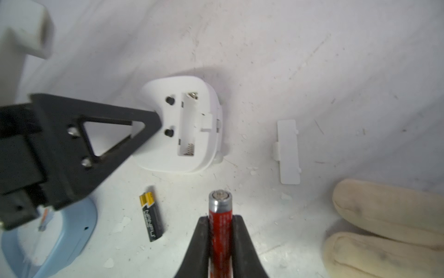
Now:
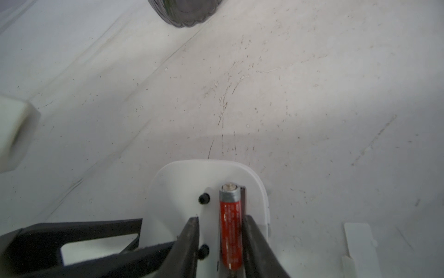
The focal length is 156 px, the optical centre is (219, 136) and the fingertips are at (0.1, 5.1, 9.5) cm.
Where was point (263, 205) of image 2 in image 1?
[212, 105]
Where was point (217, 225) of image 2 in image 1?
[179, 117]
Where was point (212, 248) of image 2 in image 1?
[176, 131]
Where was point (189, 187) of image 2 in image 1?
[161, 96]
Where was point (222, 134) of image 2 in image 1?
[194, 67]
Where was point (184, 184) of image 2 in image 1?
[159, 92]
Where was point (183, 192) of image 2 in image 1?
[157, 100]
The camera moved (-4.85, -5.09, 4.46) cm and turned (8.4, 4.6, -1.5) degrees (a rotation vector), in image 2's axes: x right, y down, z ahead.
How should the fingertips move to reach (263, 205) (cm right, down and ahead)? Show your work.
Match in image 1: (212, 105)
Lens distortion: small, but non-square pixels can throw off triangulation
Depth by eye ≈ 10.0 cm
Right of the camera ≈ 2.9 cm
Down from the camera ≈ 4.1 cm
Offset = (right, down, depth) - fingertips = (2.9, 4.1, 10.0) - (0.1, 5.1, 9.5) = (2.8, -1.0, 0.5) cm
Between the fingers? maybe
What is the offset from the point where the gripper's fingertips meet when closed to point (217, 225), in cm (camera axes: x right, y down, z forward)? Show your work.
Match in image 1: (179, 117)
Lens distortion: small, but non-square pixels can throw off triangulation
Depth by eye ≈ 10.1 cm
Right of the camera ≈ -0.1 cm
Down from the camera ≈ 5.4 cm
Offset = (right, down, depth) - fingertips = (-0.1, 5.4, 10.1) - (0.1, 5.1, 9.5) = (-0.2, 0.3, 0.6) cm
Between the fingers? yes
